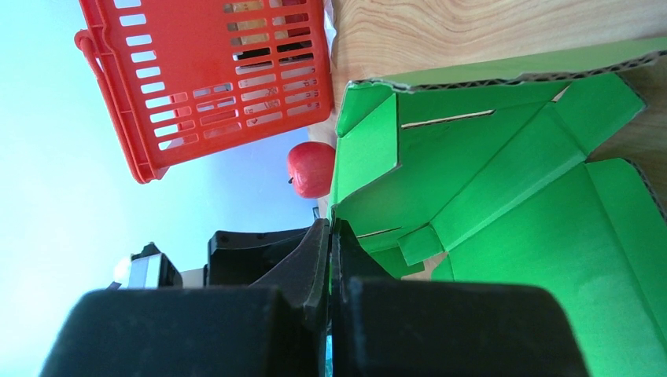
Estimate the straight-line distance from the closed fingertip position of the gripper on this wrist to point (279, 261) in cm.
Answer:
16.3

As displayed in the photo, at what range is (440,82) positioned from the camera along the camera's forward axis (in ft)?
0.305

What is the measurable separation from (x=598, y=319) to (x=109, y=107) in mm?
402

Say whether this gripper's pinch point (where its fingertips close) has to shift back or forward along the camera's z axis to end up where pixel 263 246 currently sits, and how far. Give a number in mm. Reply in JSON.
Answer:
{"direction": "forward", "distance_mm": 146}

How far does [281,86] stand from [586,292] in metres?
0.349

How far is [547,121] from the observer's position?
119 millimetres

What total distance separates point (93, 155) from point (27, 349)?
488 mm

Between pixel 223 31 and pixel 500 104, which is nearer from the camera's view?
pixel 500 104

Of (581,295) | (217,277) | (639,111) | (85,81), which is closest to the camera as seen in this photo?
(639,111)

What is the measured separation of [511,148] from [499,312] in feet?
0.405

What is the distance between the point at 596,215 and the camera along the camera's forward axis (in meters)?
0.111

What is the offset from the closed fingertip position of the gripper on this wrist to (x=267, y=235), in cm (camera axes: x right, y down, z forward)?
(-5.1, 2.7, 15.9)

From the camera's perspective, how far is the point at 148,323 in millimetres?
32

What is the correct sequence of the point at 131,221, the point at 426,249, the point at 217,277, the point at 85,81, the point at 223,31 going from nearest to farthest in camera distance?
the point at 426,249
the point at 217,277
the point at 223,31
the point at 85,81
the point at 131,221

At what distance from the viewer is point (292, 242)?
0.298m

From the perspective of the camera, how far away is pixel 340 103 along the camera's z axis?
0.400 m

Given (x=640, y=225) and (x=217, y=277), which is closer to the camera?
(x=640, y=225)

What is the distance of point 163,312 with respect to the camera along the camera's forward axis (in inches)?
1.27

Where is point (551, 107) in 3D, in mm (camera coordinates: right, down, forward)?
(78, -28, 117)

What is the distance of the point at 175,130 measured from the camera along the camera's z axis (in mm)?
371

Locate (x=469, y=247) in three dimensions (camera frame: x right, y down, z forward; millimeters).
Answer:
(75, 32, 180)

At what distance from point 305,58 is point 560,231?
1.126ft

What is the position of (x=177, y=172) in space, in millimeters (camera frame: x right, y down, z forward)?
(-322, -30, 708)

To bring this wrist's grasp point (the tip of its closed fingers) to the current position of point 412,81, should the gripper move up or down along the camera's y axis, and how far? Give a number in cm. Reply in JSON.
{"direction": "up", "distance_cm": 4.8}

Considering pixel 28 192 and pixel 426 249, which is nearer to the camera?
pixel 426 249

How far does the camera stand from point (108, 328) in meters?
0.031
